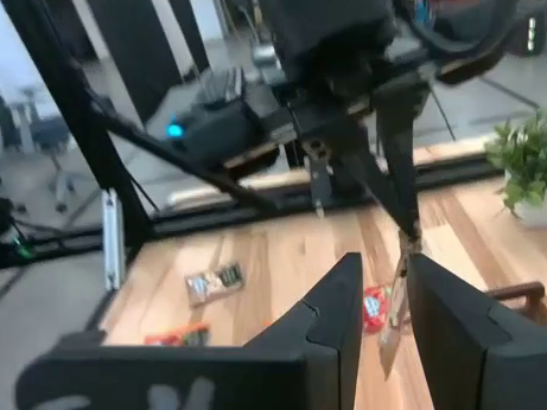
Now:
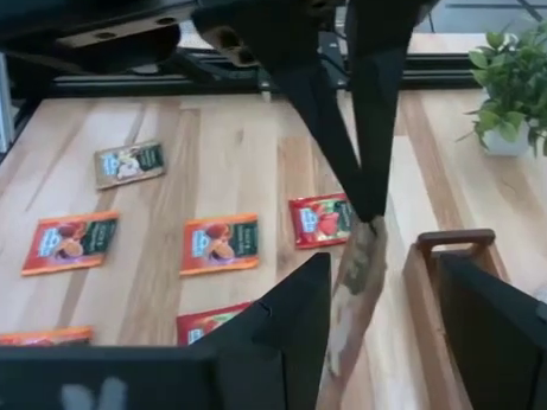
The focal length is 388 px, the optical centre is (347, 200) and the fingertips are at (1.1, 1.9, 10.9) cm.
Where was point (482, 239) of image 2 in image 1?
[532, 292]
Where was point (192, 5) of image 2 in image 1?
[294, 131]
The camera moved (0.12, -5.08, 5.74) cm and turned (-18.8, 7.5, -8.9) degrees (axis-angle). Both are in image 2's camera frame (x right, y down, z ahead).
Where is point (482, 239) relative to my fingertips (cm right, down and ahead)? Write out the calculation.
Match in image 1: (532, 292)
Lens distortion: small
Corrected for the turn = (532, 292) rotated by (18.8, -7.5, 8.9) degrees = (463, 183)
Disparity in y = 183 - 239 = -56 px
Pixels from centre = 183 - 200 = -17 px
Depth = (focal length * move down - pixels from centre * move ahead) / disparity = (388 * (-5.08) - (-17) * 5.74) / (-56) = (-1971.04 - (-97.58)) / (-56) = -1873.46 / (-56) = 33.5 cm
Right of the camera = (x - centre x) * depth / focal length = (482 - 347) * 33.5 / 388 = 11.7 cm
Down from the camera = (y - centre y) * depth / focal length = (239 - 200) * 33.5 / 388 = 3.4 cm
From the fingertips = (right, down, depth) - fingertips = (11.7, 3.4, 33.5) - (1.1, 1.9, 10.9) = (10.6, 1.5, 22.6) cm
Between the fingers? no
